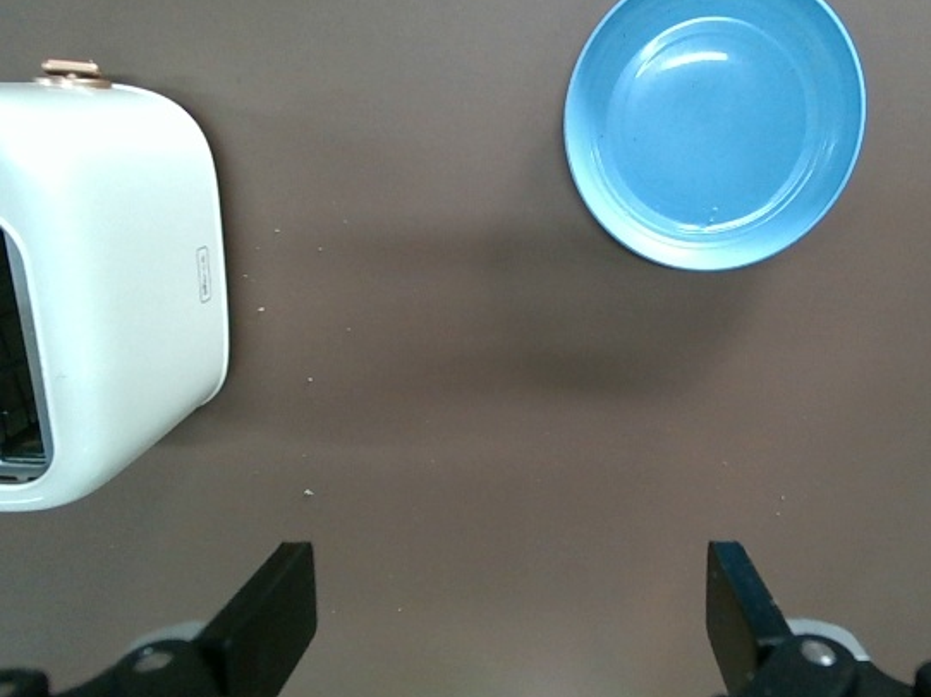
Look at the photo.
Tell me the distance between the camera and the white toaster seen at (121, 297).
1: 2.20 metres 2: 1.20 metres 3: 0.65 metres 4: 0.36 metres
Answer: 4
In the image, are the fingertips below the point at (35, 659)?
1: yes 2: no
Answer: 2
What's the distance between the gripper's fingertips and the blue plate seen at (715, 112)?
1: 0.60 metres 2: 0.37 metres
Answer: 2
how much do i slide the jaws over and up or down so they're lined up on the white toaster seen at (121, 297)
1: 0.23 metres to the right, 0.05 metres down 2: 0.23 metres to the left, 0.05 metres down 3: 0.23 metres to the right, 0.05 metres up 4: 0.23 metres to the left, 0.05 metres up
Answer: 4
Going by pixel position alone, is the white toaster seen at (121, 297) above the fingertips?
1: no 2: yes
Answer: 2
